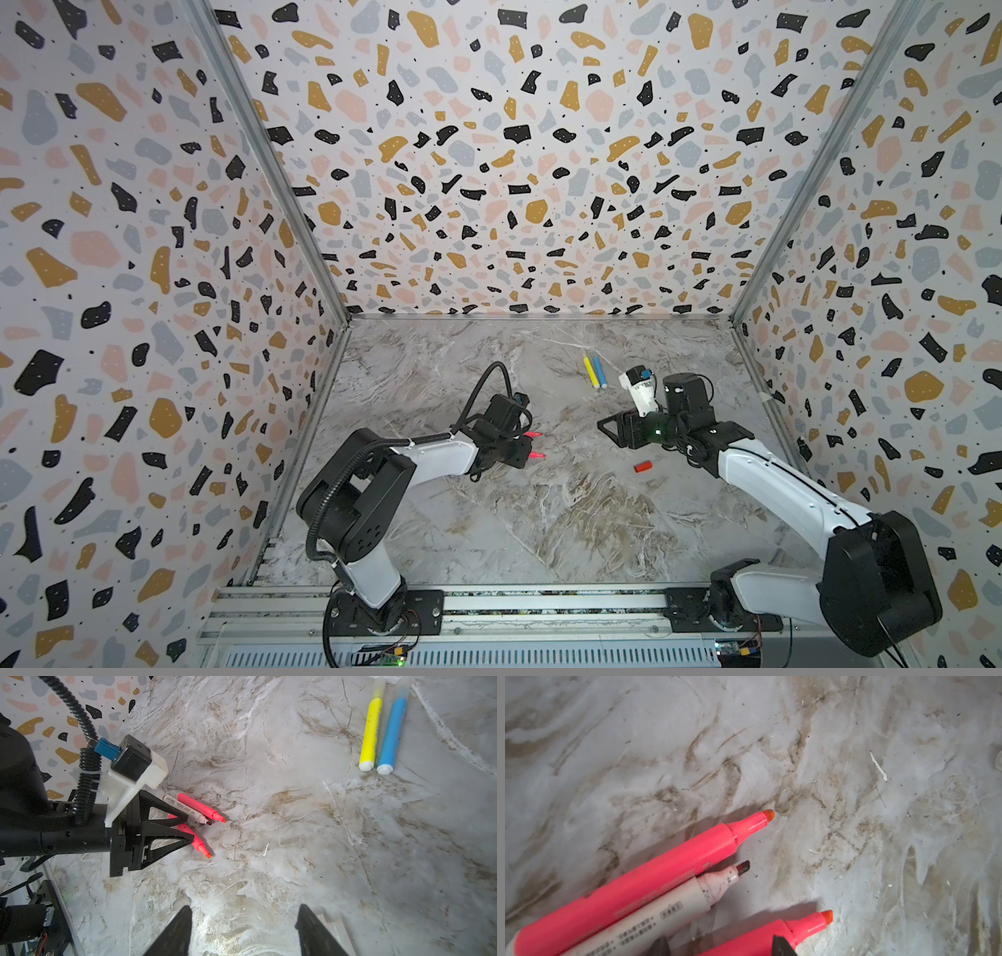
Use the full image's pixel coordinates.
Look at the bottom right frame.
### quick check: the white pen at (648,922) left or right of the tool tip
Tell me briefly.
Left!

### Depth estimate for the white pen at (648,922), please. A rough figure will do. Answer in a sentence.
The white pen at (648,922) sits about 0.09 metres away.

